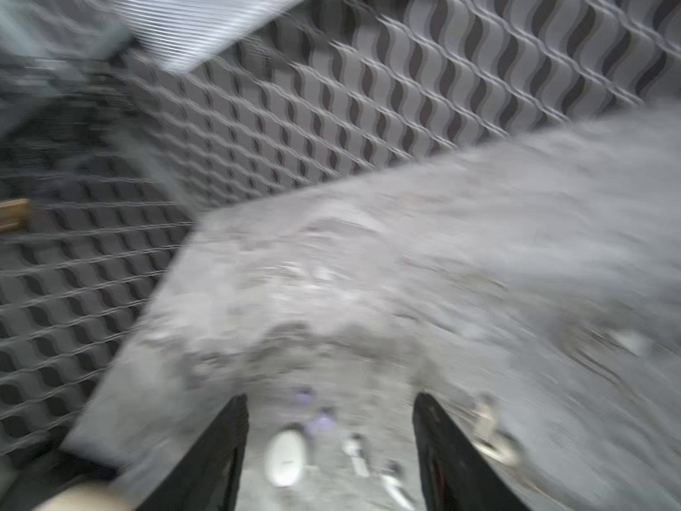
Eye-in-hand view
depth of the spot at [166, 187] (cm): 77.8
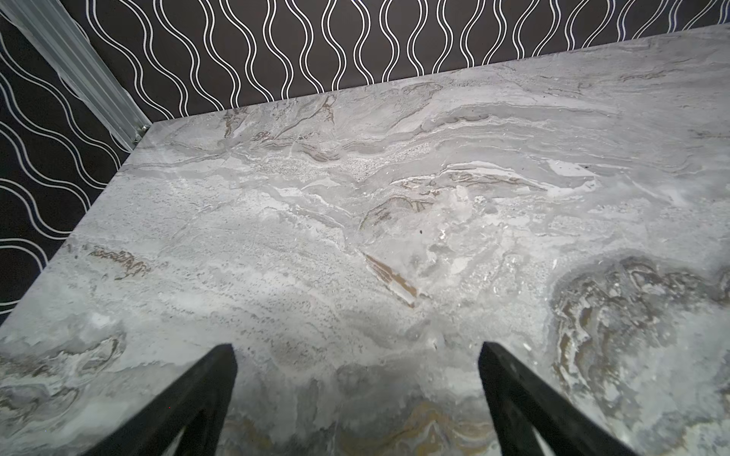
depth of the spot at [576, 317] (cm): 15.0
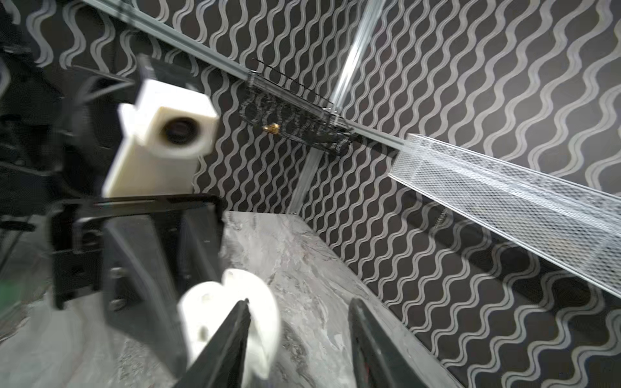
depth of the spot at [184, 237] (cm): 14.8
